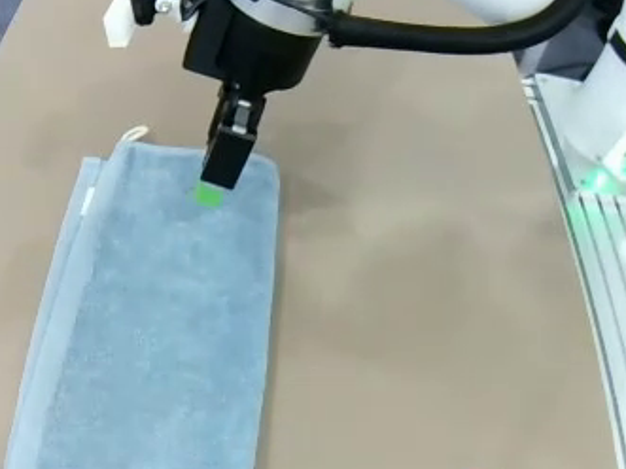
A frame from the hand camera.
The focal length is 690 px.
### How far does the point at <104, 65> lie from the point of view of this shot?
In camera coordinates, the point at <104, 65> has a depth of 696 mm.

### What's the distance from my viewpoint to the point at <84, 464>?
The distance from the camera to the point at <84, 464> is 434 mm.

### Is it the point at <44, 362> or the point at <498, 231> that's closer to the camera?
Looking at the point at <44, 362> and the point at <498, 231>, the camera sits closer to the point at <44, 362>.

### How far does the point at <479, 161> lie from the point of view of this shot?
The distance from the camera to the point at <479, 161> comes out to 681 mm.

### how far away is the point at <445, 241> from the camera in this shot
The point at <445, 241> has a depth from the camera of 609 mm.

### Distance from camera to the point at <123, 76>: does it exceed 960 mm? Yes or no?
no

